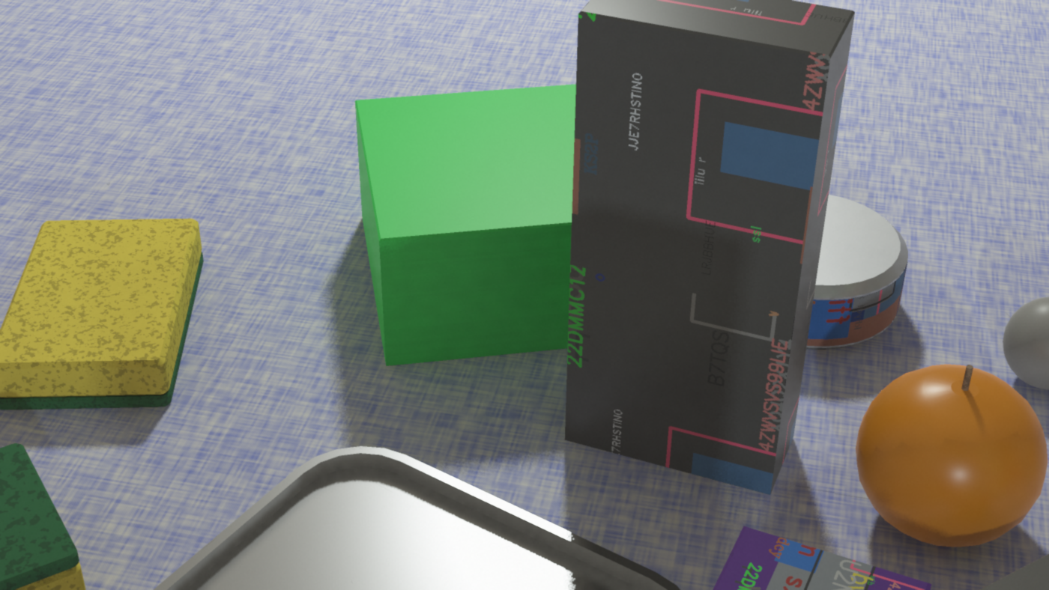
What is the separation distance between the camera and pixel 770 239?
1.770 ft

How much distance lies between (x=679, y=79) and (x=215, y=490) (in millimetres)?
245

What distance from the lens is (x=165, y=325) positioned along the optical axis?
0.652 m

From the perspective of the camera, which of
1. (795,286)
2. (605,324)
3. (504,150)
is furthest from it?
(504,150)

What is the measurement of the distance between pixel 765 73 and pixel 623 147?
0.201ft

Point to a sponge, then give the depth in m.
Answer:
[100, 314], 0.658 m

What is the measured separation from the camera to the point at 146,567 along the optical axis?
0.570 metres

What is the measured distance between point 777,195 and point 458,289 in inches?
6.75

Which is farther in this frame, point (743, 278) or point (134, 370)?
point (134, 370)

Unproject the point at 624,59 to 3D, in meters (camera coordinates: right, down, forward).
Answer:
(0.034, -0.080, 0.523)

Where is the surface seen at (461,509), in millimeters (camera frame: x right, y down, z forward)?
(-24, 83, 592)

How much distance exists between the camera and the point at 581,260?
1.891 feet

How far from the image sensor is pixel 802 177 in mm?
521

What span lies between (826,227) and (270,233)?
10.56 inches

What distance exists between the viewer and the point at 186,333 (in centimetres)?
68.4

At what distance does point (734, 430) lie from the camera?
23.35 inches

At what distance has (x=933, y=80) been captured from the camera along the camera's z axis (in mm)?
895
